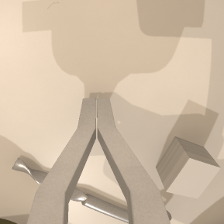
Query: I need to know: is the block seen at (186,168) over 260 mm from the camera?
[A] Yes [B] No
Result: [B]
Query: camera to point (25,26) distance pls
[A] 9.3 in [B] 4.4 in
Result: [B]
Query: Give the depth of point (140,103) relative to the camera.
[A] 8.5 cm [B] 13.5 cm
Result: [B]
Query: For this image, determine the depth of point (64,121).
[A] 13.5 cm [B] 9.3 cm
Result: [A]
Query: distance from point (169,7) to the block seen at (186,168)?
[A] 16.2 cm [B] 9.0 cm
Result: [B]
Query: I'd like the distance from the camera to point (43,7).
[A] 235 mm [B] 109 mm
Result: [B]
